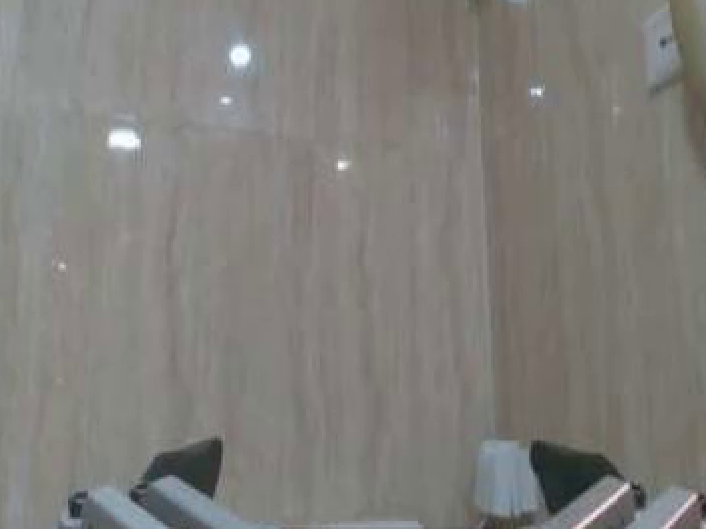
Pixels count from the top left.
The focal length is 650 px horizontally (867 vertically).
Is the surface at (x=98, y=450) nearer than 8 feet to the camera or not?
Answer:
yes
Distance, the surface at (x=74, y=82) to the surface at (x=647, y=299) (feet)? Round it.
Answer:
Approximately 4 feet.
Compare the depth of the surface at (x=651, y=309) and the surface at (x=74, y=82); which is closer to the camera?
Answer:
It's the surface at (x=651, y=309).
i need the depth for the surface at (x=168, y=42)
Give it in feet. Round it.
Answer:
I'd say 4 feet.
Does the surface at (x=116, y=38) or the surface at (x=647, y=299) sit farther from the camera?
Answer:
Farther: the surface at (x=116, y=38)
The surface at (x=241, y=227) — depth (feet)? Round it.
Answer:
Around 4 feet.
